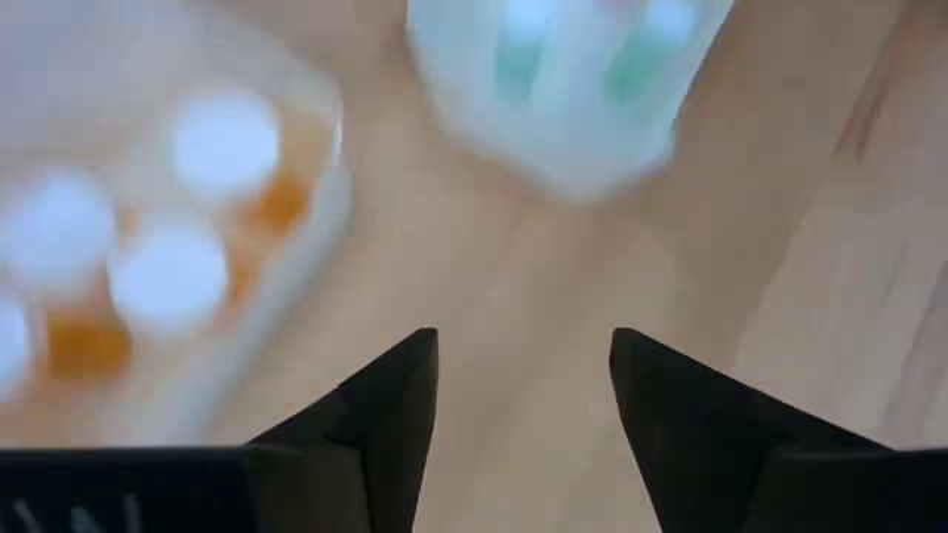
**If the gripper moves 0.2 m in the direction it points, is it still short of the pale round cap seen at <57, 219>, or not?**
no

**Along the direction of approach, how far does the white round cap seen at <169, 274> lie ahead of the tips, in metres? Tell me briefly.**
Roughly 0.087 m.

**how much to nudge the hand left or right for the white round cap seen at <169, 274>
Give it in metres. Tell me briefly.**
0.138 m to the left, more or less.

